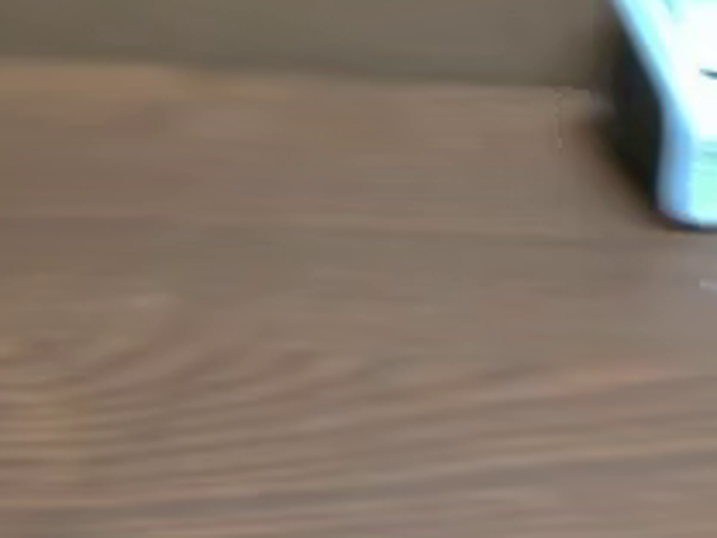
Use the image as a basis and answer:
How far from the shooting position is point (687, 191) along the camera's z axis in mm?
492

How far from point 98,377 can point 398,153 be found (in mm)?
214

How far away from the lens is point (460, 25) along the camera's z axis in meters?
0.614

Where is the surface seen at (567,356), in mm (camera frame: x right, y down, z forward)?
(78, 33, 418)

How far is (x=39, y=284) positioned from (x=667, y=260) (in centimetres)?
26.0

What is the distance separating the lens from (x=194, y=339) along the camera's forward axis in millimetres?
412

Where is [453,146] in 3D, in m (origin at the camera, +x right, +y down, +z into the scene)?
(0.047, -0.061, 0.559)

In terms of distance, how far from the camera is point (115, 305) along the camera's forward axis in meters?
0.424

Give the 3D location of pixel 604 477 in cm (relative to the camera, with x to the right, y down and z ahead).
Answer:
(8.0, 6.8, 36.6)

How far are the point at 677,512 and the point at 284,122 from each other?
295 mm

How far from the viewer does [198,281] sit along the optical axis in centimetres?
44.2

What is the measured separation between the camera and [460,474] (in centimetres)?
36.2

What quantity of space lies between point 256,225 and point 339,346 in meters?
0.089

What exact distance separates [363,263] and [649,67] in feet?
0.537

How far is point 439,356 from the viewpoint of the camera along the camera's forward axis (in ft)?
1.353

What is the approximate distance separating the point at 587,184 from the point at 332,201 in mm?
126

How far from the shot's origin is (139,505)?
0.340 m

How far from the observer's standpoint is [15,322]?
16.19 inches
